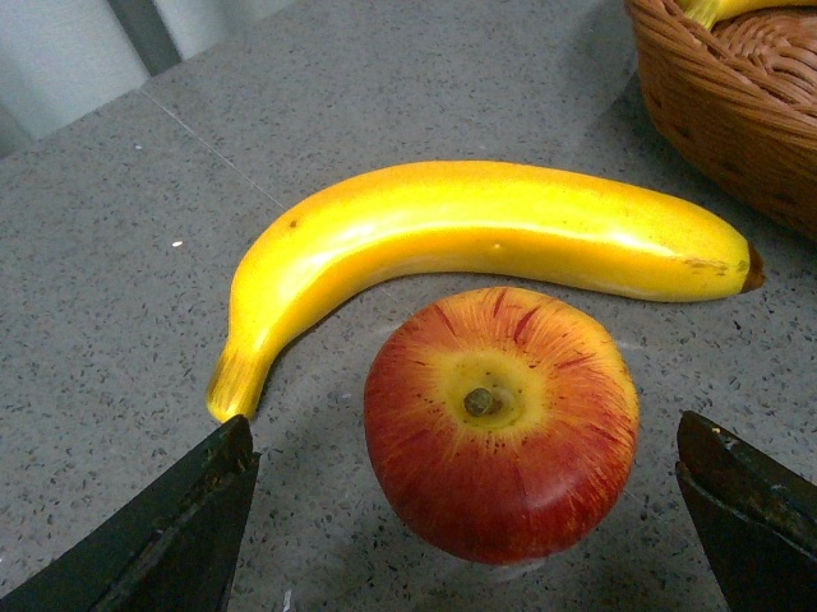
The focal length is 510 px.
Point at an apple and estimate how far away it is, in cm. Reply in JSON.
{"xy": [501, 398], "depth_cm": 11.5}
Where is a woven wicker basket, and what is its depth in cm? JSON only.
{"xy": [730, 89], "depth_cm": 16.1}
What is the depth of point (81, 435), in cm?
18.0
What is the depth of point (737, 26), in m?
0.264
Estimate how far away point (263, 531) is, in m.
0.158
